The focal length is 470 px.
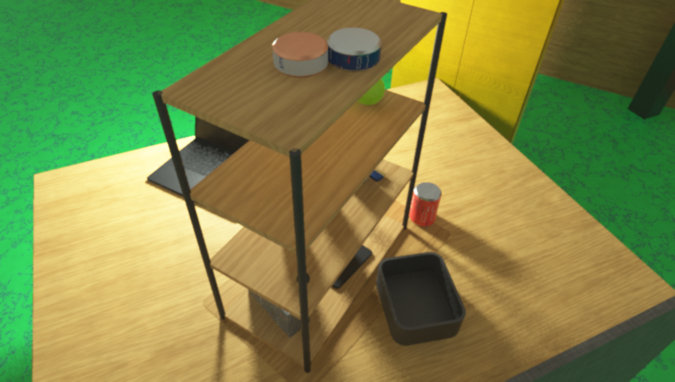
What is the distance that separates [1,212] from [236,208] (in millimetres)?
2046

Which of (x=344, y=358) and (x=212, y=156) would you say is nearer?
(x=344, y=358)

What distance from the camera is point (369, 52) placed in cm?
70.1

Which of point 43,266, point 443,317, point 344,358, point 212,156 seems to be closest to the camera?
point 344,358

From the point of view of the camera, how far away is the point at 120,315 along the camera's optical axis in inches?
43.30

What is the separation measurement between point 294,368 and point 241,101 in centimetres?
62.8

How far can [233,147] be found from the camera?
4.918ft

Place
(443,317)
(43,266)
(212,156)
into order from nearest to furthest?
(443,317)
(43,266)
(212,156)

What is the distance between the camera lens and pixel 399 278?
1184 millimetres

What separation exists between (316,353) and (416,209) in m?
0.477

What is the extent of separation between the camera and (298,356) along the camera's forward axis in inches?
40.27

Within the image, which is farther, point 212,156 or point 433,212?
point 212,156

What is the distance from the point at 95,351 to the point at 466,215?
3.304ft

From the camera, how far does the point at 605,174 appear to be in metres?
2.515

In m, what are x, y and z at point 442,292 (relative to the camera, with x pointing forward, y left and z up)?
(1.158, -0.260, -0.252)

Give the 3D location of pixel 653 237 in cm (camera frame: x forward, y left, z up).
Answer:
(220.5, -149.2, -22.0)

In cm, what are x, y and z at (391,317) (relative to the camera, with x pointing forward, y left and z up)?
(105.2, -12.1, -28.5)

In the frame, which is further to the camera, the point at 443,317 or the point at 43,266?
the point at 43,266

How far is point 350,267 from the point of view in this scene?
1.185 metres

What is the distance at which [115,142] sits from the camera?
8.625ft

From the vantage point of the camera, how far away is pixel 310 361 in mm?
980

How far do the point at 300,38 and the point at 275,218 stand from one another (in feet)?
0.948

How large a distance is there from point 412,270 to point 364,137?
0.430 meters
